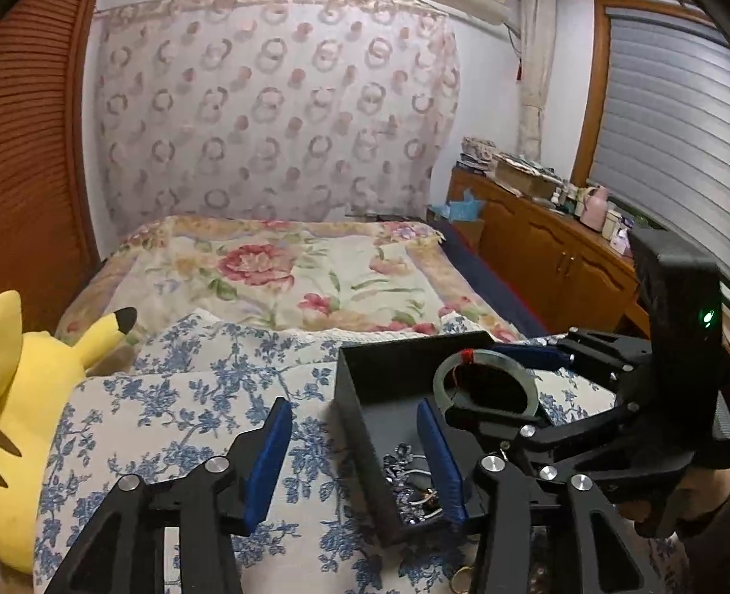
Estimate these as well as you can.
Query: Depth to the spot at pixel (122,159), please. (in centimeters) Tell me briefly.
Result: The spot at pixel (122,159) sits 134.6 centimeters from the camera.
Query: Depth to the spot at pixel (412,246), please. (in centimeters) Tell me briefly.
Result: The spot at pixel (412,246) sits 122.7 centimeters from the camera.
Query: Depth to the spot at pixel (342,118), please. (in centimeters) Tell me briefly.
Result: The spot at pixel (342,118) sits 170.0 centimeters from the camera.
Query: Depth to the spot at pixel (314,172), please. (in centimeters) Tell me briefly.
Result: The spot at pixel (314,172) sits 185.0 centimeters from the camera.
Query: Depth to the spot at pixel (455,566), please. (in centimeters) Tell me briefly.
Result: The spot at pixel (455,566) sits 13.5 centimeters from the camera.
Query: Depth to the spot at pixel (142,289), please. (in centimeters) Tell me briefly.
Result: The spot at pixel (142,289) sits 72.1 centimeters from the camera.
